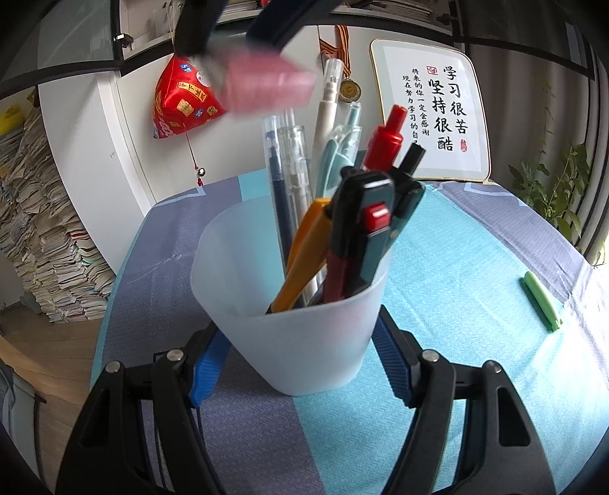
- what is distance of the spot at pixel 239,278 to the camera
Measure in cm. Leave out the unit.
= 11.5
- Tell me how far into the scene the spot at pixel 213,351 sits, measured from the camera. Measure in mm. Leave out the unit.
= 84
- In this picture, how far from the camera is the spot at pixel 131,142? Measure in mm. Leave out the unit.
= 428
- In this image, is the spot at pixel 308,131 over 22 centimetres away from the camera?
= Yes.
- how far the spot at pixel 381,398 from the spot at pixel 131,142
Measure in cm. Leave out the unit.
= 68.7
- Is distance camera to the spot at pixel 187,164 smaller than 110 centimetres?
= Yes.
